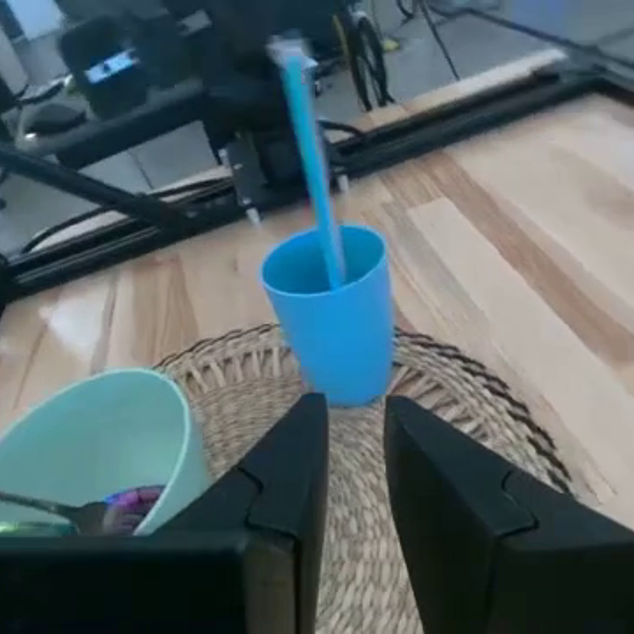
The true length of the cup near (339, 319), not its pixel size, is 10.0 centimetres.
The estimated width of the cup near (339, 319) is 6.7 centimetres.
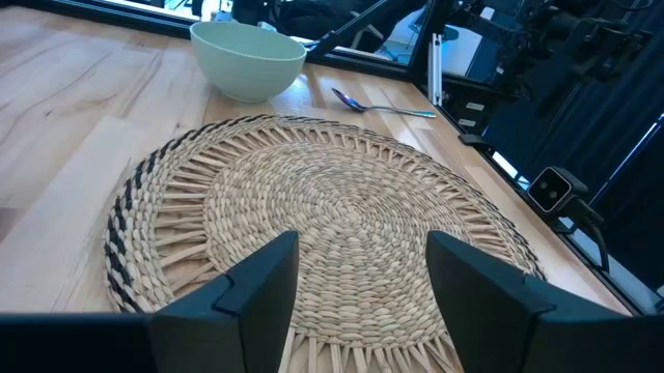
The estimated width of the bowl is 13.4 centimetres.
